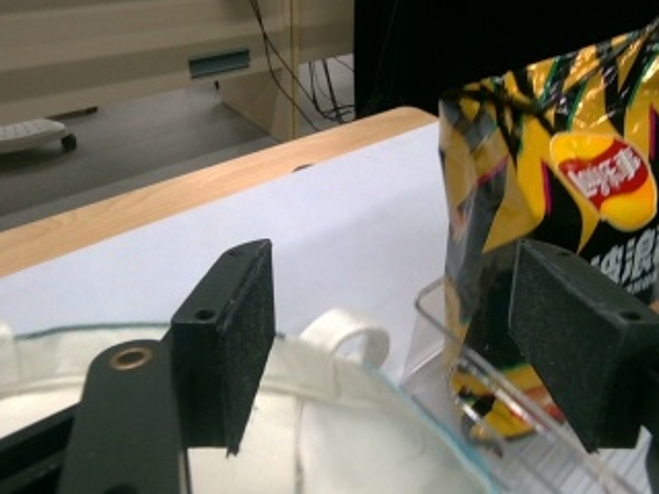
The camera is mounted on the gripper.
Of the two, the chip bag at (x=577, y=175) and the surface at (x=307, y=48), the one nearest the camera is the chip bag at (x=577, y=175).
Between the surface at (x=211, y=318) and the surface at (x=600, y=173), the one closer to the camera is the surface at (x=211, y=318).
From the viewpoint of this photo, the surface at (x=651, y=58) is 7.9 inches away.
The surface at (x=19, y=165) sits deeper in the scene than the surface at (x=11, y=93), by 18.0 inches.
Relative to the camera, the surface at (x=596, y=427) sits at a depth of 2.8 inches.
